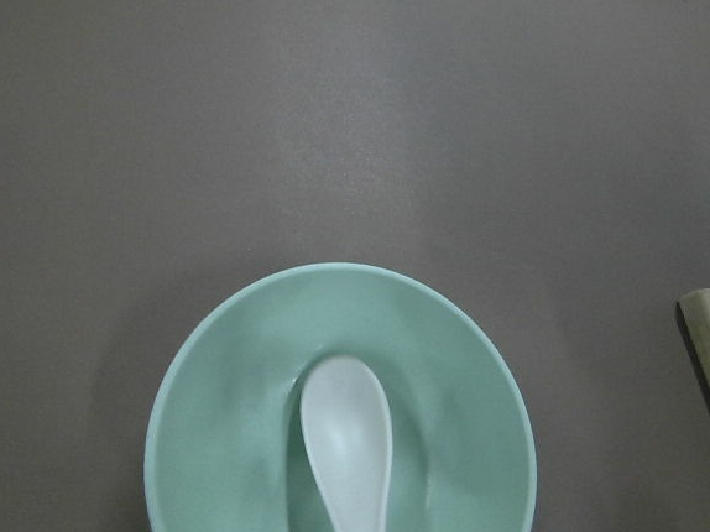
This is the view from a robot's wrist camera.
- Which of the point at (192, 281) or the point at (198, 391) is the shorter distance from the camera?
- the point at (198, 391)
- Would the point at (295, 280) be more than 40 centimetres from the camera in this shot? True or false?
- false
- What's the depth of the point at (486, 208) in this frame? No need to be exact. Don't use digits.
- thirty-two centimetres
- How far from the camera would you say the point at (645, 140) is? No need to be exact. Don't use digits.
- thirty-six centimetres
- How far is the point at (659, 318) to the point at (645, 140)? No need to be exact. Don't use digits.
- twelve centimetres
